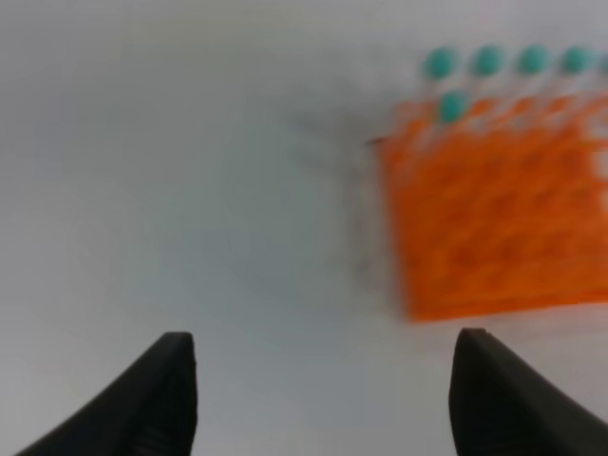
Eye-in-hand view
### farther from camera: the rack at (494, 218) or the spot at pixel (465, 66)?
the spot at pixel (465, 66)

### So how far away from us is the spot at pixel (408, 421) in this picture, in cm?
42.8 cm

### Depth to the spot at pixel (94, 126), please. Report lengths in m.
0.488 m

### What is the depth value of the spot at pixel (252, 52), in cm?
55.0 cm

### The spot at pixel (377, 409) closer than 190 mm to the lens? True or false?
false

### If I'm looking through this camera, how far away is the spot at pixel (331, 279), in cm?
46.4 cm

